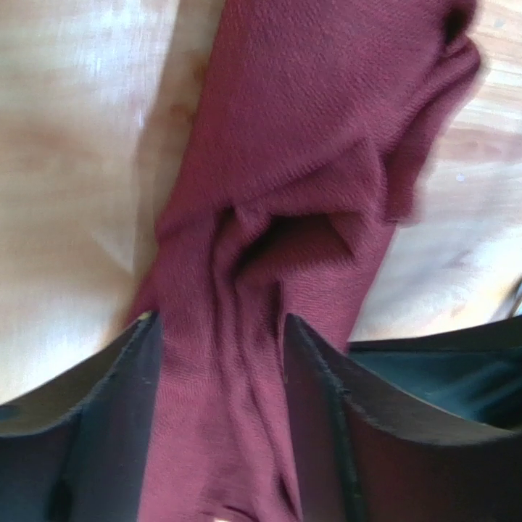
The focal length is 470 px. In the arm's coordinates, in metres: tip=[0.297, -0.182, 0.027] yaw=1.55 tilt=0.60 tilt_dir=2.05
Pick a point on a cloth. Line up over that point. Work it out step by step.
Cloth: pixel (341, 75)
Spot straight below the gripper: (201, 302)
Error right in the picture ≈ 0.047 m
Error up in the picture ≈ 0.069 m
Picture right, in the arm's axes = (cos(yaw), sin(yaw)) = (cos(1.55), sin(1.55)) = (0.021, 1.000)
Picture up, in the arm's axes = (-sin(yaw), cos(yaw)) = (-1.000, 0.021)
Move = error right * picture right + error up * picture up = 0.047 * (0.021, 1.000) + 0.069 * (-1.000, 0.021) = (-0.068, 0.048) m
Target = tip + move = (0.297, -0.182) + (-0.068, 0.048) = (0.229, -0.134) m
Length of the move = sqrt((-0.068)^2 + 0.048^2) = 0.083 m
Lined up to begin with (within 0.02 m)? 0.083 >= 0.02, so no
